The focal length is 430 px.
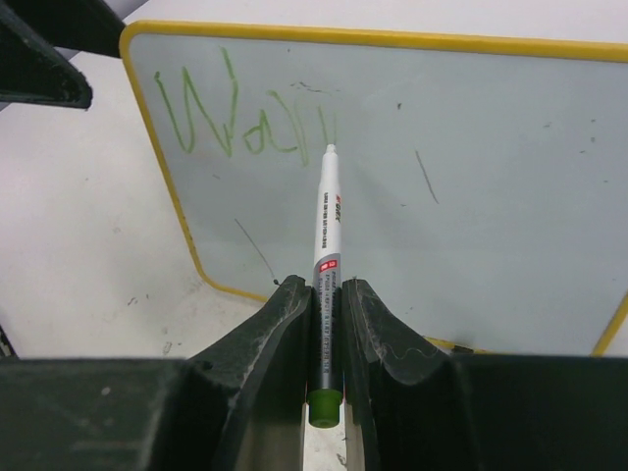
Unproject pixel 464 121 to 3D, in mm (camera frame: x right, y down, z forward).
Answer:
(75, -57, 209)

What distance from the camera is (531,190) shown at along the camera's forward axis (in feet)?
0.712

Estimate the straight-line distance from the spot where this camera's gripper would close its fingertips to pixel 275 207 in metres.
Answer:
0.146

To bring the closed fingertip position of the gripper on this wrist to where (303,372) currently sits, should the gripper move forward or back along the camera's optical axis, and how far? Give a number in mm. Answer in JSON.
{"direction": "back", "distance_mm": 42}

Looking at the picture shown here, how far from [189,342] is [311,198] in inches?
7.42

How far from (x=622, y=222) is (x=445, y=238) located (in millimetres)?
91

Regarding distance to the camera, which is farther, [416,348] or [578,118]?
[578,118]

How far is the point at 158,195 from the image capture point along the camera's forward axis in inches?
17.91

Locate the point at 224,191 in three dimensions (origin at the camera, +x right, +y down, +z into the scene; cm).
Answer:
(-6.1, -3.0, 29.5)

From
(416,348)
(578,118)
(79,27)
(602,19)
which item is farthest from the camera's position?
(602,19)

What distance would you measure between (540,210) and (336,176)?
11.5 cm

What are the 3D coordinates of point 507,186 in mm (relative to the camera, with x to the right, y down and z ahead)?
(103, -26, 221)

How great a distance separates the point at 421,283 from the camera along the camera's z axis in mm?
282

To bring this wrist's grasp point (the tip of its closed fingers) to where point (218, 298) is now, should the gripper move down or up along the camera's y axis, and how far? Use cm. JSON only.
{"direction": "down", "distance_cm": 3.9}

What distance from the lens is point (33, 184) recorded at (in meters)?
0.501

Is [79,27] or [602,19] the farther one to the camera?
[602,19]

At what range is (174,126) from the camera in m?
0.275

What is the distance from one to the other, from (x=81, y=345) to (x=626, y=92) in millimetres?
443

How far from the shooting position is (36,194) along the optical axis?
1.616 feet

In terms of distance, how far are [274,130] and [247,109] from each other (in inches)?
0.76

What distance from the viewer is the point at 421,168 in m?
0.233

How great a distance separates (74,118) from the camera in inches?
21.15

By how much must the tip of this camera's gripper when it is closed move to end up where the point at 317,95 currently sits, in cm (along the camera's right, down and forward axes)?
(-0.2, -9.3, 7.8)

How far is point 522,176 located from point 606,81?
0.182 ft

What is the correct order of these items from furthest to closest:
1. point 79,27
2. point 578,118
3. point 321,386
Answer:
point 79,27, point 578,118, point 321,386

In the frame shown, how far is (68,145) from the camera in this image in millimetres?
518
